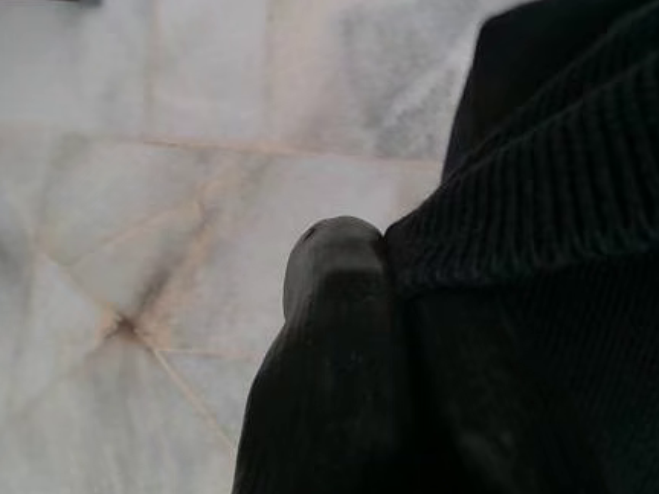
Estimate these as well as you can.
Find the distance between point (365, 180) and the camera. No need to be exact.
approx. 0.70 metres
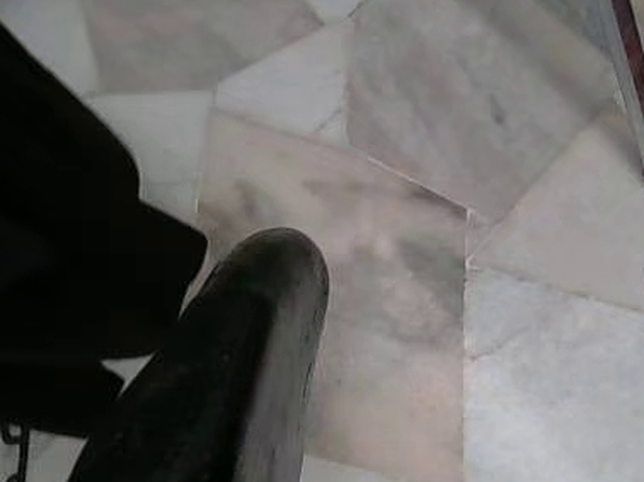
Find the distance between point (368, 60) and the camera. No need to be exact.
approx. 0.81 metres
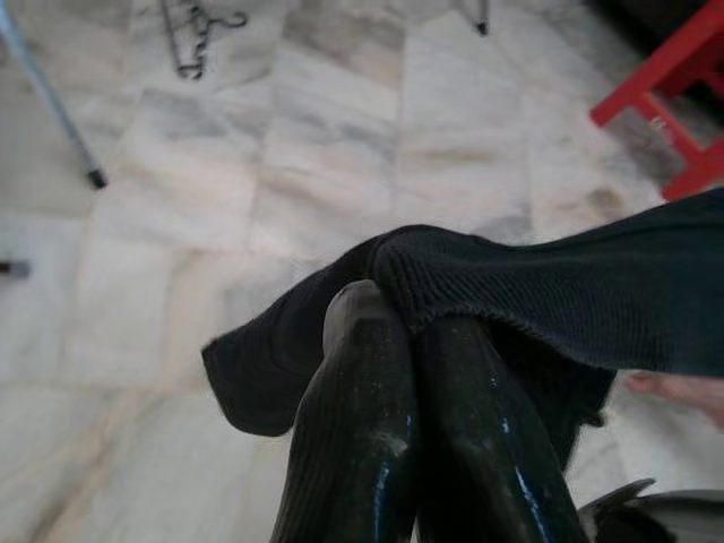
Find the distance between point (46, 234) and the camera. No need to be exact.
approx. 0.77 metres
